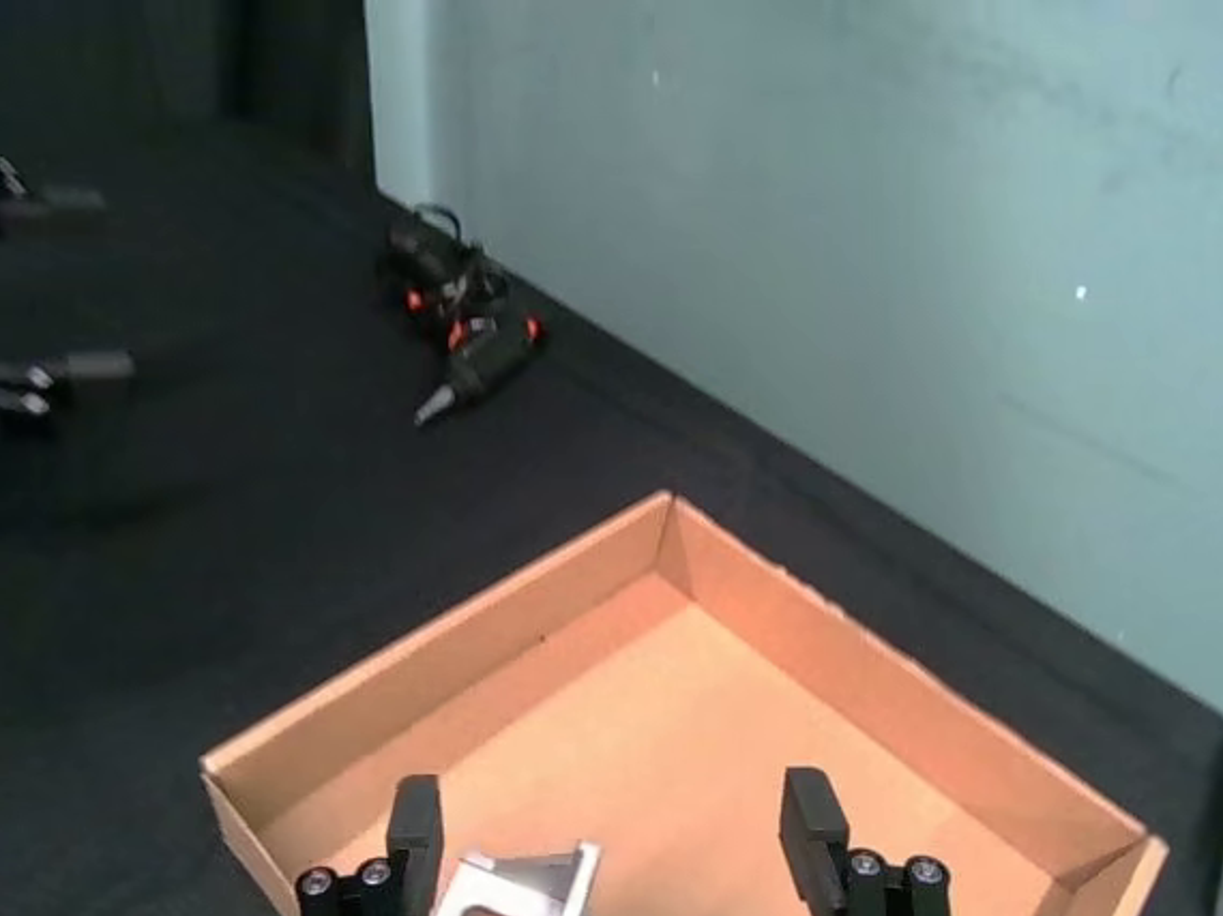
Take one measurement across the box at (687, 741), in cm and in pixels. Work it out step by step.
True size ≈ 24.6 cm
Edge pixels: (317, 688), (1109, 803)
Size in the image = √((1109 - 317)² + (803 - 688)²) = 800 px
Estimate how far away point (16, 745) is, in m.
0.269
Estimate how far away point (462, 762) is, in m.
0.283
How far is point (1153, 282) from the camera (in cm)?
53.0
